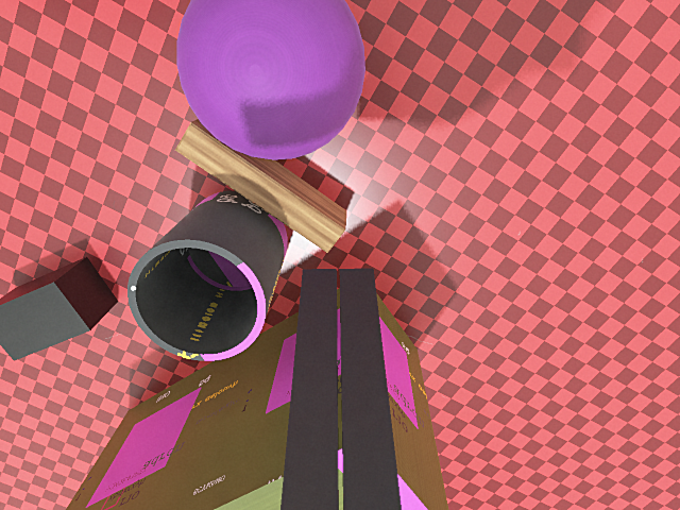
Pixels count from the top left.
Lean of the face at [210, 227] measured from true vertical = 1°
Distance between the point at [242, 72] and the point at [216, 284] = 12.3 cm
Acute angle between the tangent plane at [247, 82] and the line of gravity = 80°
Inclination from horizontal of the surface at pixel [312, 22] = 38°
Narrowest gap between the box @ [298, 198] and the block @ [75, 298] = 8.9 cm
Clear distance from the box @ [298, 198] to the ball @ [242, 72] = 0.5 cm
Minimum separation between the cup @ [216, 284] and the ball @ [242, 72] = 2.8 cm
